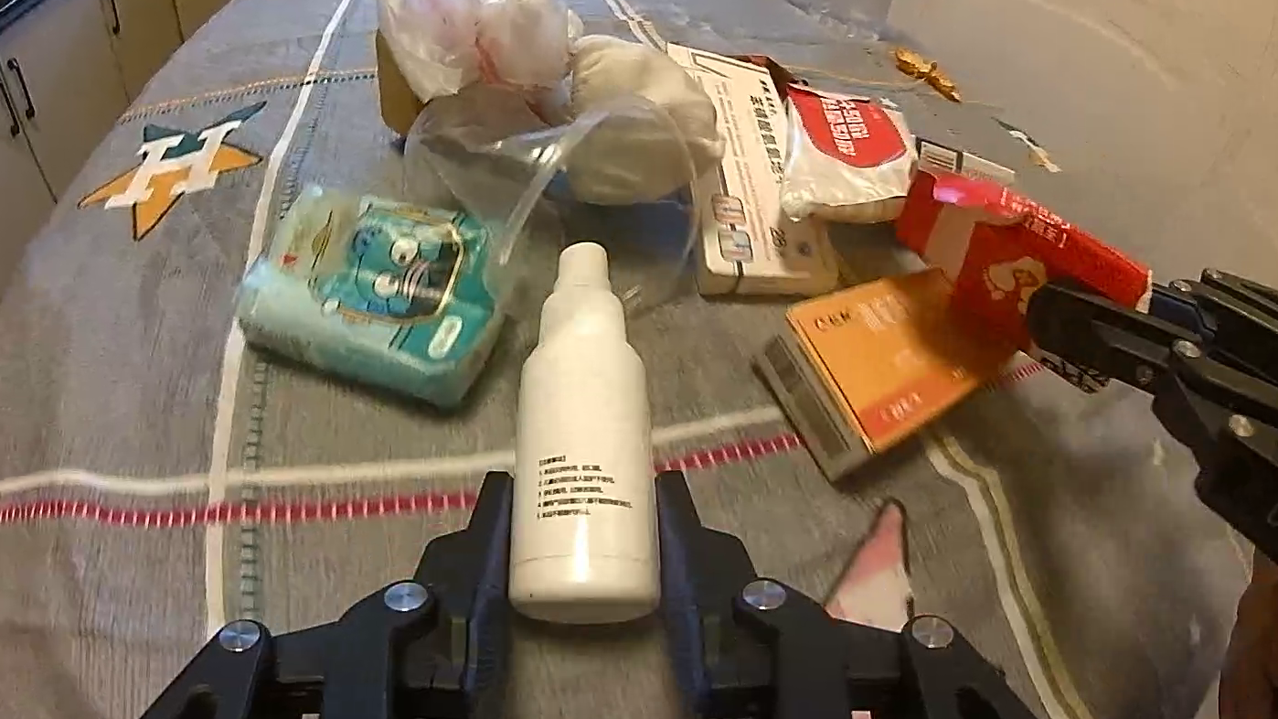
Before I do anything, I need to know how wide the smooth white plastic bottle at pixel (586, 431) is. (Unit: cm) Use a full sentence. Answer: The smooth white plastic bottle at pixel (586, 431) measures 2.8 centimetres across.
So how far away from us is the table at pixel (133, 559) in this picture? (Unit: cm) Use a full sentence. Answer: The table at pixel (133, 559) appears at a camera distance of 10.0 centimetres.
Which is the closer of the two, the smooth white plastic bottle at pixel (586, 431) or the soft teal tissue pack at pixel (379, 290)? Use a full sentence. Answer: Checking the smooth white plastic bottle at pixel (586, 431) against the soft teal tissue pack at pixel (379, 290), the one with less depth is the smooth white plastic bottle.
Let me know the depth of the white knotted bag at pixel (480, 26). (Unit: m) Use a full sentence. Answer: Along the camera's viewing axis, the white knotted bag at pixel (480, 26) is 0.138 metres out.
